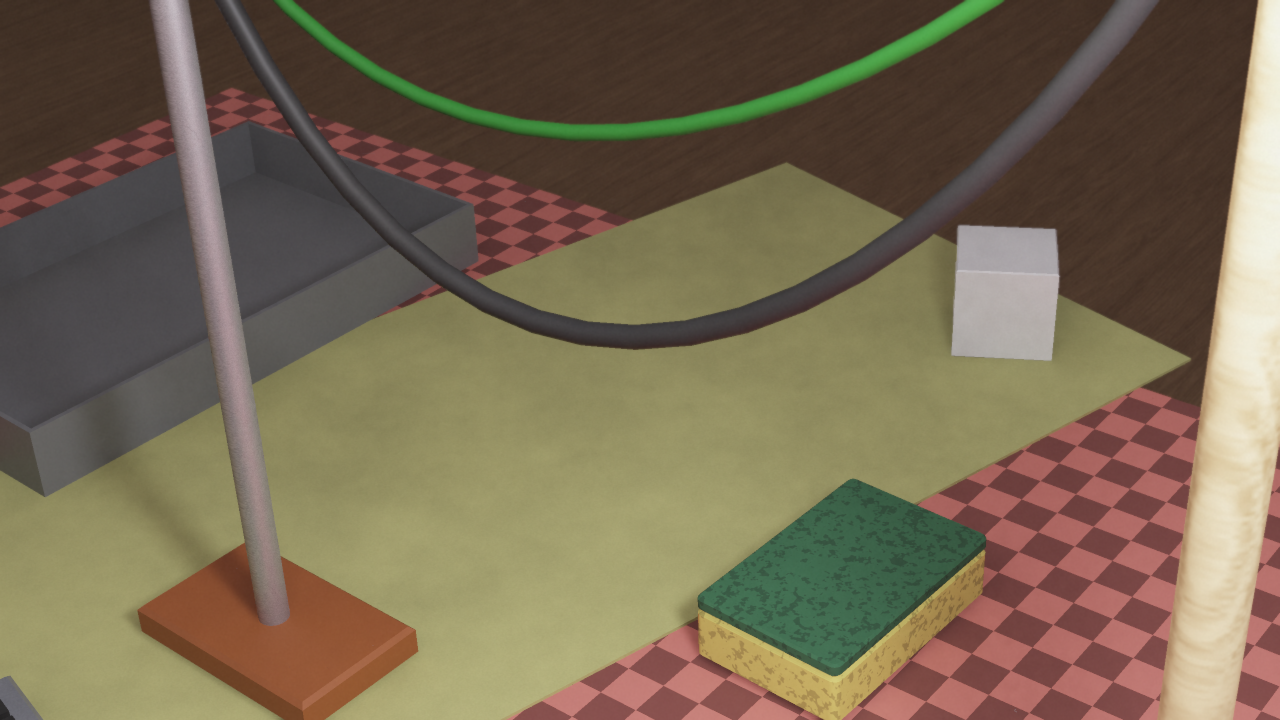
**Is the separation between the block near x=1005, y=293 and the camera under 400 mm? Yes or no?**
No.

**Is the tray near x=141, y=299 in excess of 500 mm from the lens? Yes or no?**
Yes.

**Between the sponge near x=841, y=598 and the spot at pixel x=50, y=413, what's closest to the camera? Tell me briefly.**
Closer: the sponge near x=841, y=598

